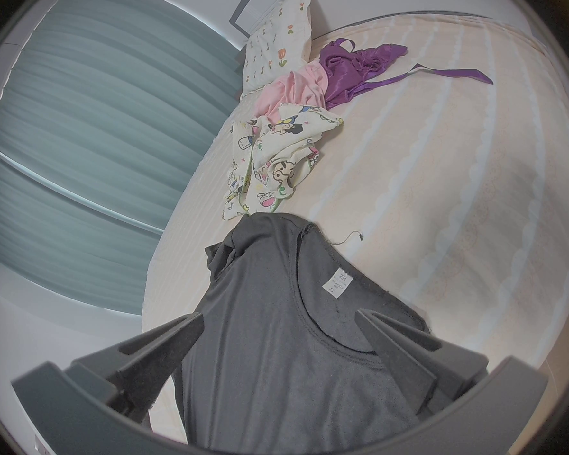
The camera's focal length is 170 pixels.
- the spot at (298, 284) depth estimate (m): 0.207
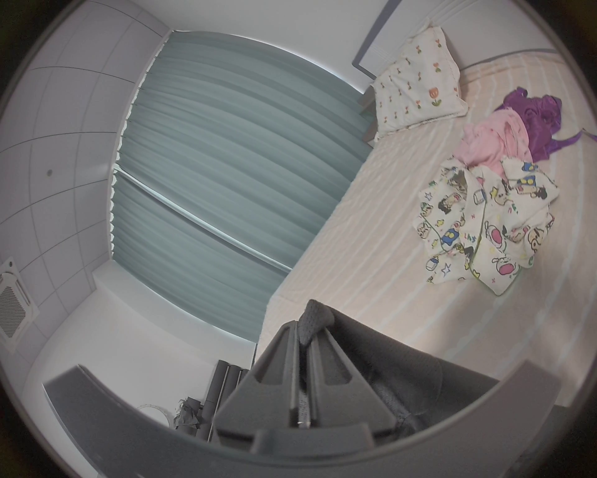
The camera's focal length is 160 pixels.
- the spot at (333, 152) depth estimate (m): 1.266
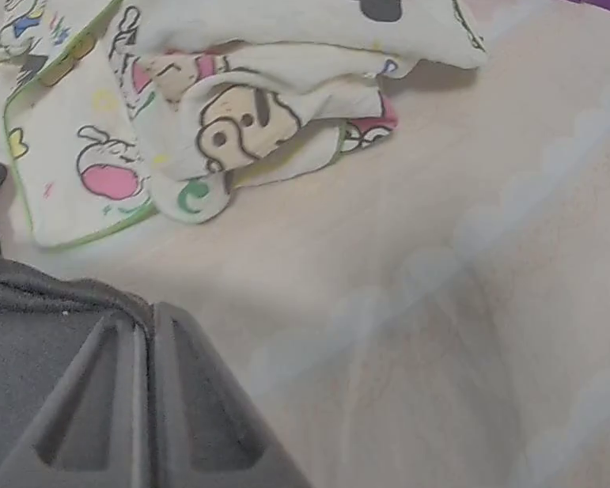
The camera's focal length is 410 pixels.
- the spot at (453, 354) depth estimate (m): 0.153
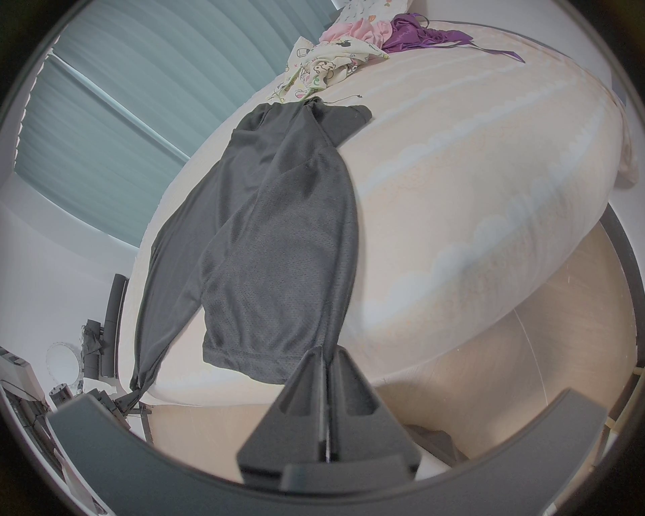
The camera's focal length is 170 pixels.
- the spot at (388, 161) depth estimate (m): 0.119
